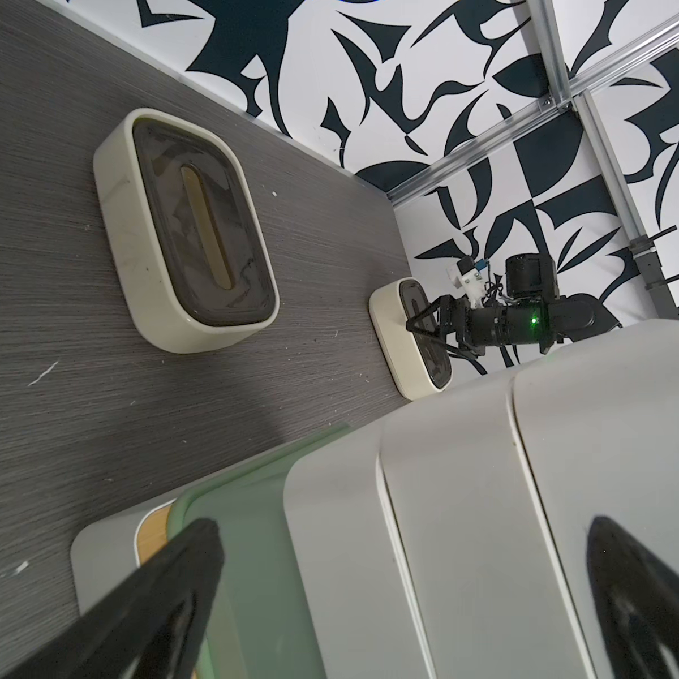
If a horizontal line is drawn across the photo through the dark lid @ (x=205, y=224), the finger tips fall below it.
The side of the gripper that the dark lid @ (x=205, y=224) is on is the left.
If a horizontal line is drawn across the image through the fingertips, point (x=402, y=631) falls below it.
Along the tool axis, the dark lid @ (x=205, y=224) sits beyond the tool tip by 0.291 metres.
